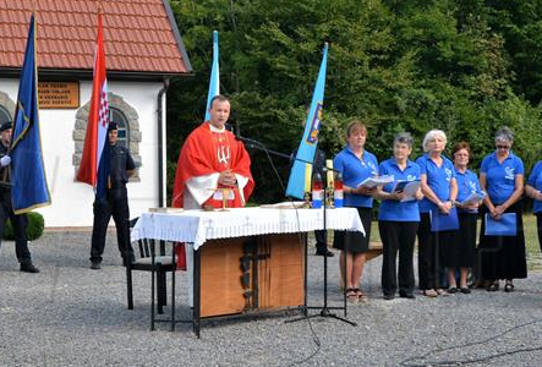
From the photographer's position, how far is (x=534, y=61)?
3503cm

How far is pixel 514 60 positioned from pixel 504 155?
23428mm

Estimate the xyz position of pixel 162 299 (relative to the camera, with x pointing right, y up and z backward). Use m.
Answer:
(-1.09, -1.16, -10.64)

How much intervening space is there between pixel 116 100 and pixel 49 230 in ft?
10.1

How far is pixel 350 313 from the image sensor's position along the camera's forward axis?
1069cm

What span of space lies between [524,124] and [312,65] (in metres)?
6.20

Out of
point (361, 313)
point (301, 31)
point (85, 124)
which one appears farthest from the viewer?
point (301, 31)

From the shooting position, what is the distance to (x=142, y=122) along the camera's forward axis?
2267cm

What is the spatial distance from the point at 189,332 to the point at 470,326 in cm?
262

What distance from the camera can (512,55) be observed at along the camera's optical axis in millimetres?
35514

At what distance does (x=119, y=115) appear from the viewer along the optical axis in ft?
73.9

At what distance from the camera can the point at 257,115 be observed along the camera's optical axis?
2958 centimetres

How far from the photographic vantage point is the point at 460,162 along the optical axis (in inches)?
500

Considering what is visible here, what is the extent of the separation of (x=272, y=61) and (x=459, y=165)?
56.1 ft

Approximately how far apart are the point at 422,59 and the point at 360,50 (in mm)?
5010

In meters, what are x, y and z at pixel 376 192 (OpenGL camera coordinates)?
(1.12, -0.10, -11.52)

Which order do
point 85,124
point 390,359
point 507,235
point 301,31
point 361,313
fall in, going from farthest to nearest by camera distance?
1. point 301,31
2. point 85,124
3. point 507,235
4. point 361,313
5. point 390,359

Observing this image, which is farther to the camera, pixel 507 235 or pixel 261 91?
pixel 261 91

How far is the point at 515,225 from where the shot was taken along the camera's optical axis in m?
12.8

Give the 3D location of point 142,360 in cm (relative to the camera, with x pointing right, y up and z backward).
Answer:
(-99, -136, -816)

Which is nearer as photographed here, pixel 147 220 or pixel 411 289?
pixel 147 220

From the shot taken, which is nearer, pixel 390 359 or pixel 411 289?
pixel 390 359

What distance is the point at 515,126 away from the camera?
30241 millimetres
